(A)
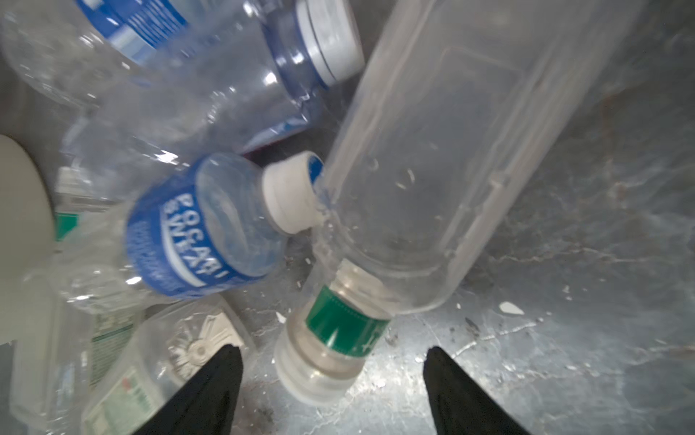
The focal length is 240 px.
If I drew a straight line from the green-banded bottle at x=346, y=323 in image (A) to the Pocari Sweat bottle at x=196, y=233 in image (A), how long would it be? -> 68 mm.
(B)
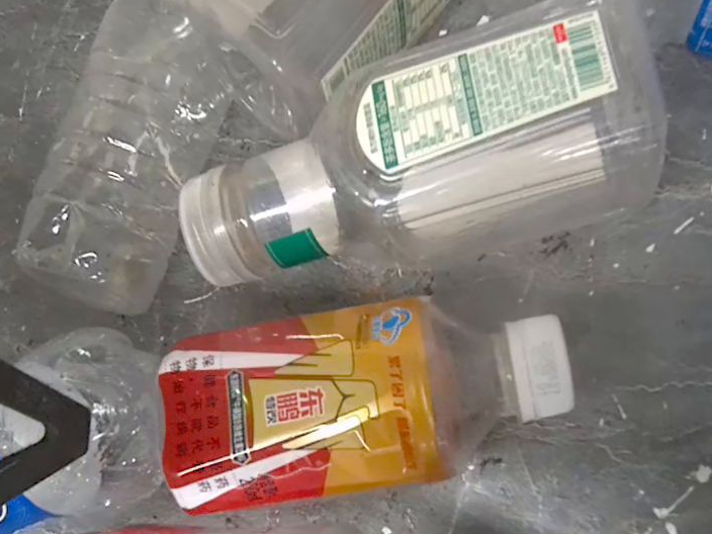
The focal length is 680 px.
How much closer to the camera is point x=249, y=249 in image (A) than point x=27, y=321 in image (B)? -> 213 mm.
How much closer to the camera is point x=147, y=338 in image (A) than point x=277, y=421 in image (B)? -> 80 mm.
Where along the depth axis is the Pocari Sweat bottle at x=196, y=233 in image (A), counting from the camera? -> 97 mm.
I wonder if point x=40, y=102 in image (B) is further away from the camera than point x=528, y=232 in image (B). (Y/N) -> Y.
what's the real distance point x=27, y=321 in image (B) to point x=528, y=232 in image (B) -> 229 mm.
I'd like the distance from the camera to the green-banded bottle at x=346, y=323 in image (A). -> 90 mm.
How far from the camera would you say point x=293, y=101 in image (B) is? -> 251 mm.
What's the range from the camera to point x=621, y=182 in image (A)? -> 95 mm.
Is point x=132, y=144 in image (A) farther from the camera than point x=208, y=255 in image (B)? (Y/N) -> N.
